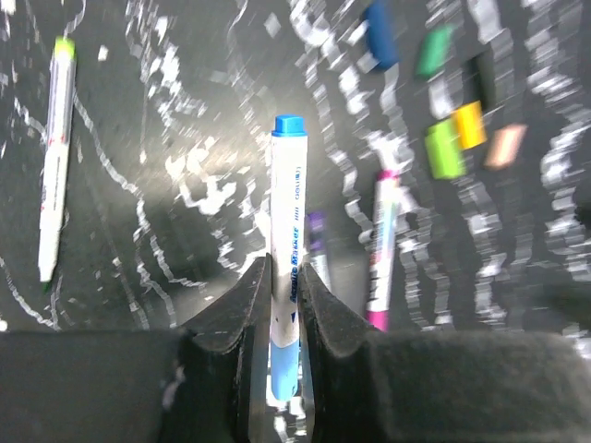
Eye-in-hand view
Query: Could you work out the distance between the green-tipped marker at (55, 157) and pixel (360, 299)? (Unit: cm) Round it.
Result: 21 centimetres
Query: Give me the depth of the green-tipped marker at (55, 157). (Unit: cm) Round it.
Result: 19 centimetres
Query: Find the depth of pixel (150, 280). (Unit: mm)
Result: 218 millimetres
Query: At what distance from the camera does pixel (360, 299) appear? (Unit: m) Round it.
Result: 0.26 metres
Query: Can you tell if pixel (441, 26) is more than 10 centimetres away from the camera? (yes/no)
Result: yes
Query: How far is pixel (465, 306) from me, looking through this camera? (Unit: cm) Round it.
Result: 28 centimetres
